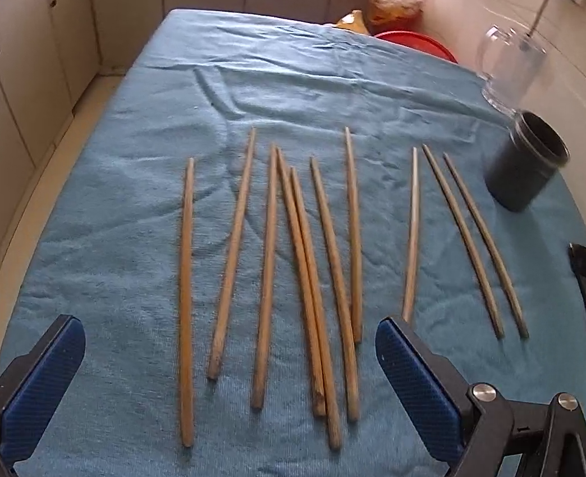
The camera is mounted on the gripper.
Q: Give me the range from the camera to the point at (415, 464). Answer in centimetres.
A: 19.6 centimetres
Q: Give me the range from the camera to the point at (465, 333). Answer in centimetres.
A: 26.7 centimetres
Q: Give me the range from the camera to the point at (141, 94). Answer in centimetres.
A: 34.1 centimetres
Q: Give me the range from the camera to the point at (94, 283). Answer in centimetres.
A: 21.7 centimetres
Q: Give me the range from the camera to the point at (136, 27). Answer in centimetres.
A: 127.1 centimetres
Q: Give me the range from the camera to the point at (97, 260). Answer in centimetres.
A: 22.7 centimetres
